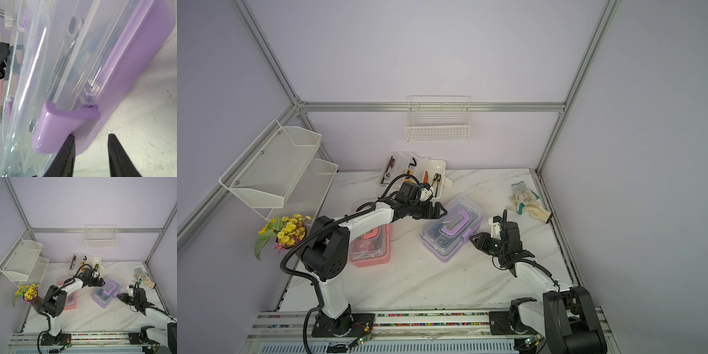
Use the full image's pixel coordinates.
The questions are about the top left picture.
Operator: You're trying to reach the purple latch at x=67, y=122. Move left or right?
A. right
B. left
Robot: B
